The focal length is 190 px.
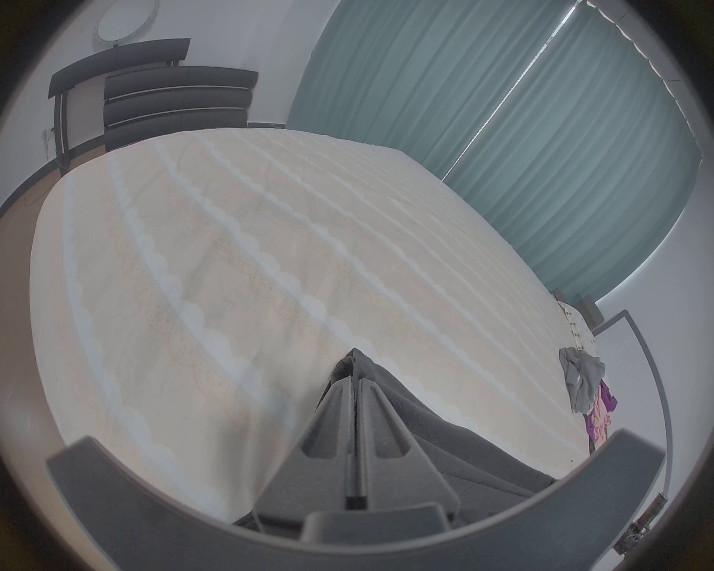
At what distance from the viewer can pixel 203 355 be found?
102 millimetres

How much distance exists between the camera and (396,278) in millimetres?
236

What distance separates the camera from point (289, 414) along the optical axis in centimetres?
10.8

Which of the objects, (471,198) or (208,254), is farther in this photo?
(471,198)

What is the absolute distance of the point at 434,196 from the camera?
612mm

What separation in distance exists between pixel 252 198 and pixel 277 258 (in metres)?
0.103

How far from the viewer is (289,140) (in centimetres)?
37.3

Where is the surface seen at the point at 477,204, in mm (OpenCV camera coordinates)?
(872, -589, 1185)

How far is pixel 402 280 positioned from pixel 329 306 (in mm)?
110

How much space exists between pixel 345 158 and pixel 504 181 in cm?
123.6

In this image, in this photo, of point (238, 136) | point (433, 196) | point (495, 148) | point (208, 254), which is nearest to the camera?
point (208, 254)

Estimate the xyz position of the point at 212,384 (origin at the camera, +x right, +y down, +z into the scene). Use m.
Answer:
(-0.090, 0.061, 0.095)

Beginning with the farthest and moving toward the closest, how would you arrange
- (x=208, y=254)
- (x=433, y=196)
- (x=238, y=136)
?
(x=433, y=196) → (x=238, y=136) → (x=208, y=254)

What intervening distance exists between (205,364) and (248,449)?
0.059 m

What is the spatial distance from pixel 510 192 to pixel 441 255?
4.171 ft

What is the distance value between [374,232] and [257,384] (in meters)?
0.236

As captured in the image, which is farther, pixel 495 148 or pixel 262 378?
pixel 495 148

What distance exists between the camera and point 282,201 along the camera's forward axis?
0.227 meters

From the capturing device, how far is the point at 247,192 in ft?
0.687

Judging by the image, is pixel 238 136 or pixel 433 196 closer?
pixel 238 136

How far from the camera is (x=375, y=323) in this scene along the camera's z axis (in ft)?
0.599

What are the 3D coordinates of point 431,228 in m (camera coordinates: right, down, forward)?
(0.163, -0.124, 0.391)

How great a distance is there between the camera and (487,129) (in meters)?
0.883
